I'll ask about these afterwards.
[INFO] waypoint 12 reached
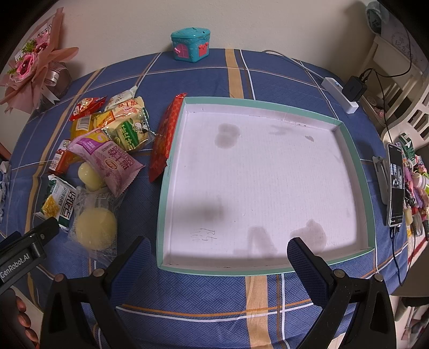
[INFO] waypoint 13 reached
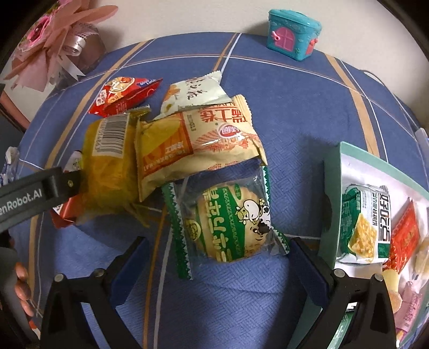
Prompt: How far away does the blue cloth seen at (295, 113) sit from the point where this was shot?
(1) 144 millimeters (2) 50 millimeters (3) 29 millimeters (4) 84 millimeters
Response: 1

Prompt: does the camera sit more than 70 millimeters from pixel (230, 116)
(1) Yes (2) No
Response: 1

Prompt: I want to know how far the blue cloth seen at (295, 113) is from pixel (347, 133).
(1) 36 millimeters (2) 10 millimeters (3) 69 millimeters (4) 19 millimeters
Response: 3

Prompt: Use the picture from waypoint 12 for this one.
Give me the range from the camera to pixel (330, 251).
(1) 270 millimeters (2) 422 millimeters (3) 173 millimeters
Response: 3

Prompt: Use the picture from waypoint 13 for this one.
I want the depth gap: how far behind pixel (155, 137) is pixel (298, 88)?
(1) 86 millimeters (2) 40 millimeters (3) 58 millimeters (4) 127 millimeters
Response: 3

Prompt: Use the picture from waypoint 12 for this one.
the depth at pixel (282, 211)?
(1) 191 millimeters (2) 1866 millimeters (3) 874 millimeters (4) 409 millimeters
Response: 1

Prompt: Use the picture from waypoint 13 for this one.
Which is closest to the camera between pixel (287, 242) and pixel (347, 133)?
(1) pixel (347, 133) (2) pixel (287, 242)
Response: 2

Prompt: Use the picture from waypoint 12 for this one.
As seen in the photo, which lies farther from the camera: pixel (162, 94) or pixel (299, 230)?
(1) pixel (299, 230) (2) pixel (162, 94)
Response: 2

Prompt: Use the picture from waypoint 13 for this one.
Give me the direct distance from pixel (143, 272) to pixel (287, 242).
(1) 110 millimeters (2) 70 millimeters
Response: 1

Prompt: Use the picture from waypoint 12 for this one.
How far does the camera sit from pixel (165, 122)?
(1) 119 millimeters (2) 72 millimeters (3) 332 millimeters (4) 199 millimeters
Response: 4

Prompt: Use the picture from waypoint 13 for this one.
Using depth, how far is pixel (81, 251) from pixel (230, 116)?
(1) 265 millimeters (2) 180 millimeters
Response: 2

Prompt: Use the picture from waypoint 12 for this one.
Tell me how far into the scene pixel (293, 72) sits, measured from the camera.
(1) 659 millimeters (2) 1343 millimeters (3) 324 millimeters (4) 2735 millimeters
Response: 3

